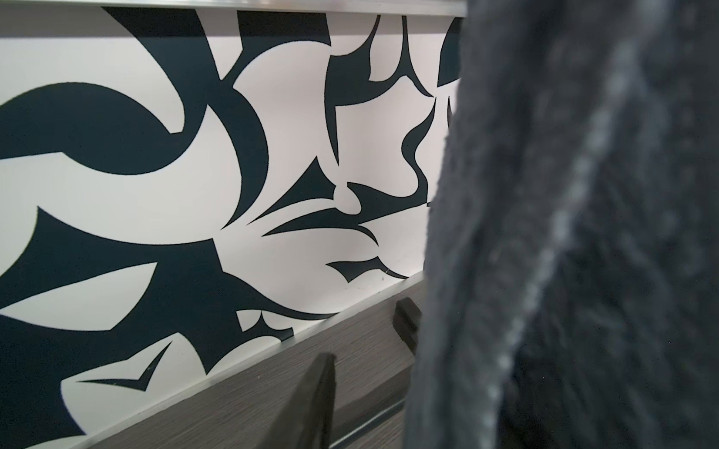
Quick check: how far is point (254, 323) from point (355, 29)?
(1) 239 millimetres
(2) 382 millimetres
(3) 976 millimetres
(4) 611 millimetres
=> 2
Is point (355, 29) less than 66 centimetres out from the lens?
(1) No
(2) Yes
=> 2
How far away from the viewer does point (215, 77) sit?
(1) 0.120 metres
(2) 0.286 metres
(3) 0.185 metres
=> 2
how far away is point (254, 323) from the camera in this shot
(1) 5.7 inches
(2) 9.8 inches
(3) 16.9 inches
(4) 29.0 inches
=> 3
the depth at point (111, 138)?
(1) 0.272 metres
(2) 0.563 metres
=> 1
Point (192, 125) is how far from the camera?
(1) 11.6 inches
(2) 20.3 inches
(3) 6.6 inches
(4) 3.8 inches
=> 1
